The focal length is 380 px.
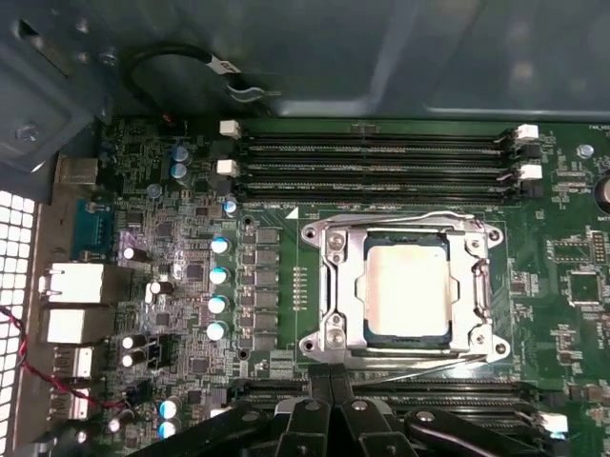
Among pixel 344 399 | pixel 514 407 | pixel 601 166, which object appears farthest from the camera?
pixel 601 166

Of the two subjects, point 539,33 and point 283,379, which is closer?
point 539,33

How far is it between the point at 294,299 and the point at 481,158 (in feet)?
0.396

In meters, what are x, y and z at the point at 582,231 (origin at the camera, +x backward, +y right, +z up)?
(-0.194, 0.145, 0.000)

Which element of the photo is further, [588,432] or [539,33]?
[588,432]

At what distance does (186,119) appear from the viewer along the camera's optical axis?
20.3 centimetres

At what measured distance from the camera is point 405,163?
19.5 cm

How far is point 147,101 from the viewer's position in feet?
0.566

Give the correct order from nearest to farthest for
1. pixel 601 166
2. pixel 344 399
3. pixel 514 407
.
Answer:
1. pixel 344 399
2. pixel 514 407
3. pixel 601 166

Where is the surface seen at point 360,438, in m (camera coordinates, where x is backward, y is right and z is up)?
(-0.091, 0.014, -0.050)

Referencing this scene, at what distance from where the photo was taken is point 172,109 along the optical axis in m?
0.195

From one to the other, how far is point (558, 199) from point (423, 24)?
0.123m

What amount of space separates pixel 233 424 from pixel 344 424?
31 mm

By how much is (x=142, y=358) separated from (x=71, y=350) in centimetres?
3.1

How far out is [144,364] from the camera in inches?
7.15

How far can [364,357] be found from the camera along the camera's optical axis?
0.182m

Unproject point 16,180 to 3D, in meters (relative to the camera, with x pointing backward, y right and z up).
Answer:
(-0.147, -0.113, 0.020)

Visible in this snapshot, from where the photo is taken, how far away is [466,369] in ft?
0.596

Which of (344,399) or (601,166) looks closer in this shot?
(344,399)

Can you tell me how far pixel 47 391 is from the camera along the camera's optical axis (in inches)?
6.45

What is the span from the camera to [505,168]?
0.193 meters

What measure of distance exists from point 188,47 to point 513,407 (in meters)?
0.214

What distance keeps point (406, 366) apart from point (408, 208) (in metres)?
0.078
